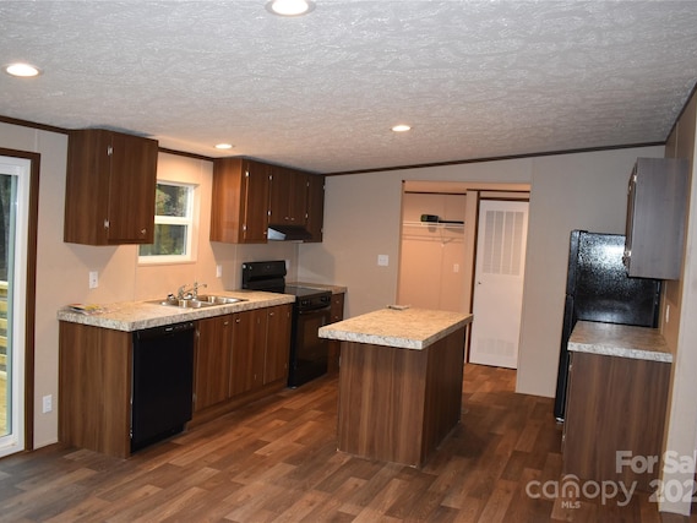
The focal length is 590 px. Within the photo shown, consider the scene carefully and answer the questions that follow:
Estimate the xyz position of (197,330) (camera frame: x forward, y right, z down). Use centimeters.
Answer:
(425, -108, 49)

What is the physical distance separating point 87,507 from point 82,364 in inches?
41.1

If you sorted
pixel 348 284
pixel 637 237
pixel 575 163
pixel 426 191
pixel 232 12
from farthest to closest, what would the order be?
pixel 426 191 > pixel 348 284 > pixel 575 163 > pixel 637 237 > pixel 232 12

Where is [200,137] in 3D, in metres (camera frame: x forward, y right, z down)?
(4.28, -1.07, -0.89)

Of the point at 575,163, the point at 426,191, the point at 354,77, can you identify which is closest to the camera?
the point at 354,77

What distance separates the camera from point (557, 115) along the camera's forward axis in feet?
12.7

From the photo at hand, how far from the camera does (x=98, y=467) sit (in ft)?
11.8

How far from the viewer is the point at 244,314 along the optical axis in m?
4.79

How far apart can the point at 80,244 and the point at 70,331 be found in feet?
1.89

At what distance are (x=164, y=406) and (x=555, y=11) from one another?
331 cm

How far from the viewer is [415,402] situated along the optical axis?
150 inches

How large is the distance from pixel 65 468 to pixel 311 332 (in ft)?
8.61

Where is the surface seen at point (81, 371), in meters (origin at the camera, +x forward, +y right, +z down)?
(3.86, -1.74, 0.72)

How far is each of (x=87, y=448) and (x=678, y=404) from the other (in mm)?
3605

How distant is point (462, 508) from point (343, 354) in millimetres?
1228

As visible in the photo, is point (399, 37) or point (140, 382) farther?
point (140, 382)

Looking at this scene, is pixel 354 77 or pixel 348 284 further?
pixel 348 284

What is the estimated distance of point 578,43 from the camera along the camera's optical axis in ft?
7.96

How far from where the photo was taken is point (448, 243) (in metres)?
8.02

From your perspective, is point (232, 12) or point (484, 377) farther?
point (484, 377)

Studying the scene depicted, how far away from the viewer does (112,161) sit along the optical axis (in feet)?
12.7

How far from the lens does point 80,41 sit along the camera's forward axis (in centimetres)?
227

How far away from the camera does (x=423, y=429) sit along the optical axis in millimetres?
3829
